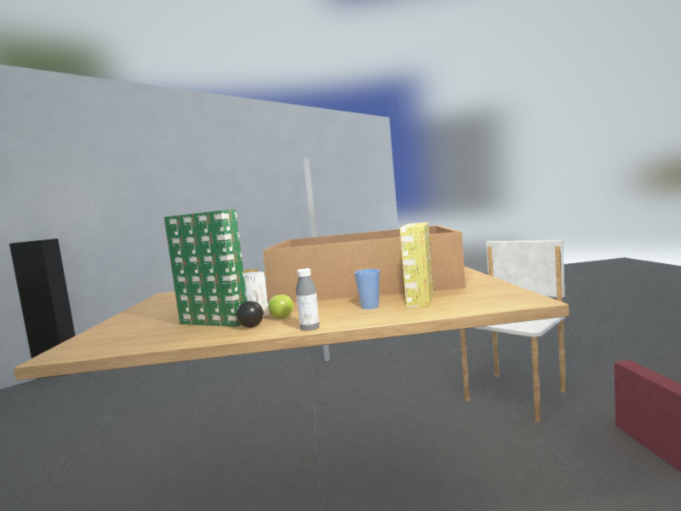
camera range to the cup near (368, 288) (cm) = 106
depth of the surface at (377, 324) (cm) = 94
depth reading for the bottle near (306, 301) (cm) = 93
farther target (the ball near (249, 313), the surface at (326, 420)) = surface at (326, 420)
